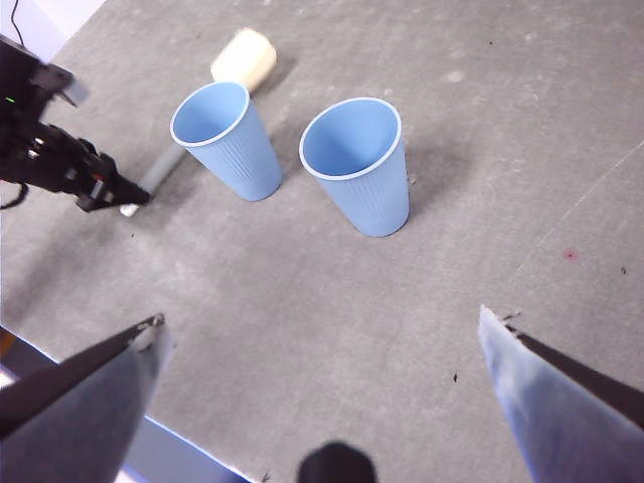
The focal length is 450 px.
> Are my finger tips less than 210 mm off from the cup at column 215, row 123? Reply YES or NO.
NO.
